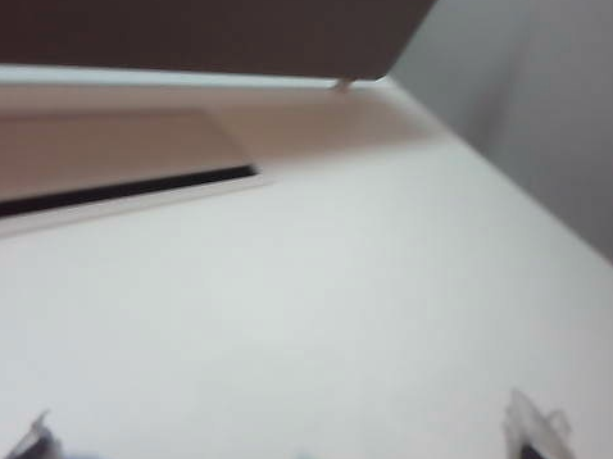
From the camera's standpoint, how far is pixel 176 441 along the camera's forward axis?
12.29 inches

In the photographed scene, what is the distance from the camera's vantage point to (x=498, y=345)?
0.537 meters

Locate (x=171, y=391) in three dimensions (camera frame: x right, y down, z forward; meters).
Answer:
(-0.076, 0.091, 0.333)

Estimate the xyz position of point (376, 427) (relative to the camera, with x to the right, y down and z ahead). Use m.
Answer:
(0.047, 0.132, 0.387)

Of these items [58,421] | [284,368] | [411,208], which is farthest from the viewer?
[411,208]

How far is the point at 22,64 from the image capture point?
0.461m

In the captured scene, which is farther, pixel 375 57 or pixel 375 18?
pixel 375 57

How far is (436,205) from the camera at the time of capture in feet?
2.351

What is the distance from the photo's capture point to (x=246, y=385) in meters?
0.362

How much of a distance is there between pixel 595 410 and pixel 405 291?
210 mm

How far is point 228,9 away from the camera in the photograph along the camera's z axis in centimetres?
56.6

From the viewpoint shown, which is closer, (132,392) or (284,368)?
(132,392)

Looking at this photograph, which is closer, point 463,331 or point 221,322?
point 221,322

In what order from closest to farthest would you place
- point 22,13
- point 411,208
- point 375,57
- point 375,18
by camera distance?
1. point 22,13
2. point 411,208
3. point 375,18
4. point 375,57

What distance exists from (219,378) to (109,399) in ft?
0.219

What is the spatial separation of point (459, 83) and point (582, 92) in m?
0.230

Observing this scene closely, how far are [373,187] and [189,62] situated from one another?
9.47 inches

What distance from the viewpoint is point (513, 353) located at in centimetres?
54.0

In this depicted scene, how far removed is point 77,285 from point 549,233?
693mm

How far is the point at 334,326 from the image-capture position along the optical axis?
445mm

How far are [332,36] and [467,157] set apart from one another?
332 mm

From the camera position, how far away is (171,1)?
511 mm

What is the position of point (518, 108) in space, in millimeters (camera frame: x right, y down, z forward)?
(379, -217, 1024)
